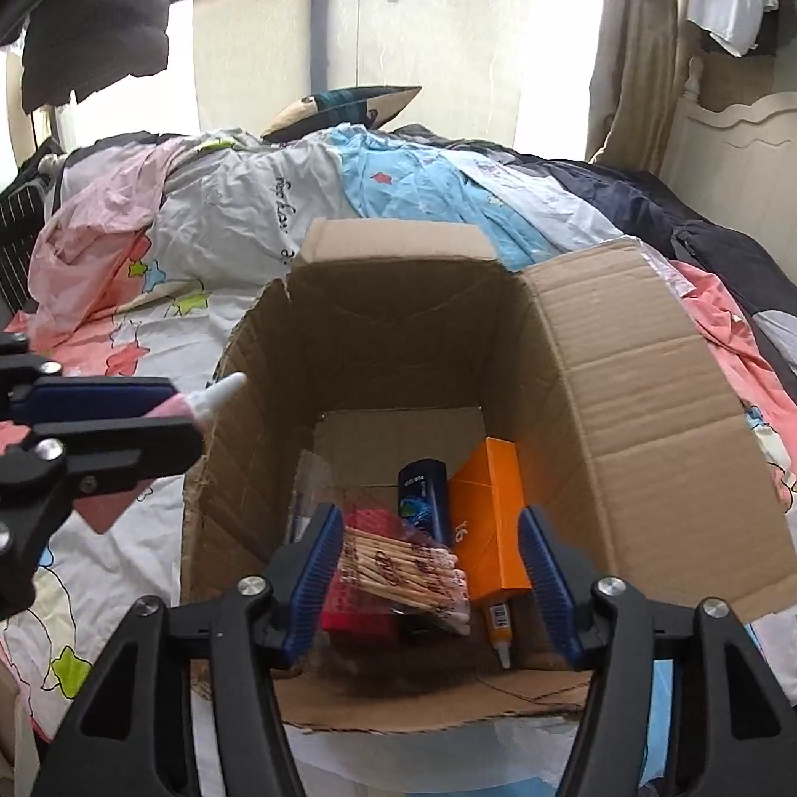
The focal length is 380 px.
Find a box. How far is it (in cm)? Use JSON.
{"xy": [643, 397], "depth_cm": 14.9}
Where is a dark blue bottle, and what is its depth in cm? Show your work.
Pixel: (424, 498)
Endpoints: (397, 506), (449, 502)
Apparent size = √((449 − 397)² + (506 − 502)²) = 52 px
Physical size ≈ 3.7 cm
Depth = focal length × physical size ÷ apparent size = 380 × 3.7 ÷ 52 = 27.0 cm
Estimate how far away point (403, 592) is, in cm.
15.9
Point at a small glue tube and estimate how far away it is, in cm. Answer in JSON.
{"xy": [501, 630], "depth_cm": 22.3}
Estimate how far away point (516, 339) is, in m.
0.239
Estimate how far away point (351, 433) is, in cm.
33.2
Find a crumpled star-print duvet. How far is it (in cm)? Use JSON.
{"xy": [232, 199], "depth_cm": 43.9}
